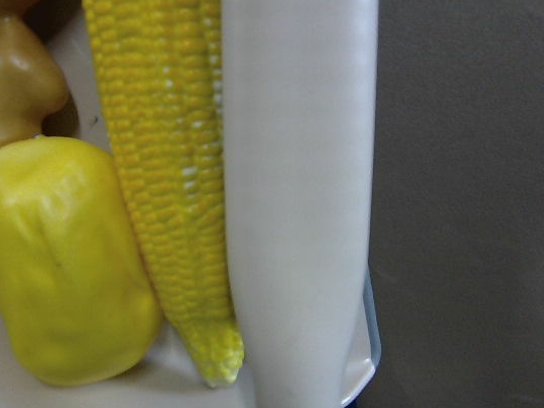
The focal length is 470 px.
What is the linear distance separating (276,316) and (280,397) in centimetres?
1.9

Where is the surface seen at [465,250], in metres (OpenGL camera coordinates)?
(0.076, -0.019, -0.190)

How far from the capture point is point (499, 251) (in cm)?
18.7

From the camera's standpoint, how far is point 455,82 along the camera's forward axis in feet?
0.596

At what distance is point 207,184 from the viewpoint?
0.139 metres

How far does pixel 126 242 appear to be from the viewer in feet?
0.524

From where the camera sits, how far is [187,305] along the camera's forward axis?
15.6cm

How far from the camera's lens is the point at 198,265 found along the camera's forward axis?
0.148 metres

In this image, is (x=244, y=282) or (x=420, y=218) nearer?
(x=244, y=282)

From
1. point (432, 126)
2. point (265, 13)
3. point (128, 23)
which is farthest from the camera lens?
point (432, 126)

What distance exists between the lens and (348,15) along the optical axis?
9.7cm

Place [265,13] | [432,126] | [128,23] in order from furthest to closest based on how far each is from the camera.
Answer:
[432,126]
[128,23]
[265,13]

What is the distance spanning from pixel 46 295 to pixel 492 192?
0.546ft

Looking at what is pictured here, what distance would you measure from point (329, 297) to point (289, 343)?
0.014 meters

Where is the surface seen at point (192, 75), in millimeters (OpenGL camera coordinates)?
(-22, 35, -128)

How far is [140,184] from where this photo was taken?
0.479ft

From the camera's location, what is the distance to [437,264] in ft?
0.631

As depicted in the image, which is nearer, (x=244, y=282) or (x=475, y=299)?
(x=244, y=282)

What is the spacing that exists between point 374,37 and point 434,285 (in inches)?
4.78

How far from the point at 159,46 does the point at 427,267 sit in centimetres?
13.4

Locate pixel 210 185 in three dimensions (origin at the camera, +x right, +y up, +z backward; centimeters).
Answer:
(-1.8, 0.5, -13.9)

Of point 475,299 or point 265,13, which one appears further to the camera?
point 475,299
